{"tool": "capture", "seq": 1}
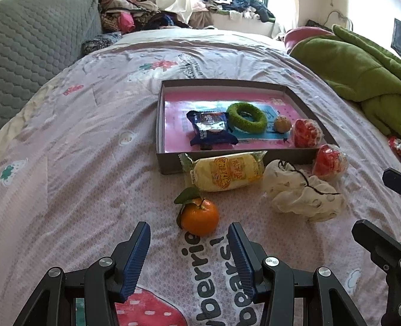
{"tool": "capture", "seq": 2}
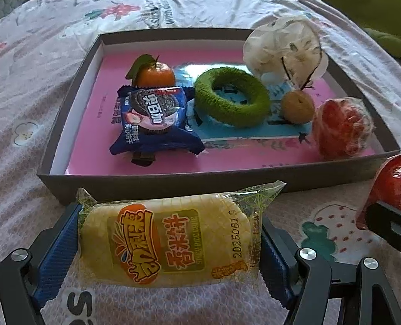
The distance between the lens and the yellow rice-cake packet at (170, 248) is 9.0 centimeters.
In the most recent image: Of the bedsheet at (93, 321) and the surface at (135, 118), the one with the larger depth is the surface at (135, 118).
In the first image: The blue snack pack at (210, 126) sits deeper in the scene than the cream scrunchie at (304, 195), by 11.2 centimeters.
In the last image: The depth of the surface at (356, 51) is 35.3 centimeters.
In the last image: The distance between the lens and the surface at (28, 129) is 18.1 centimeters.
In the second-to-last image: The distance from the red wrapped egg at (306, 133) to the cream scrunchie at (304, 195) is 13.1 centimeters.
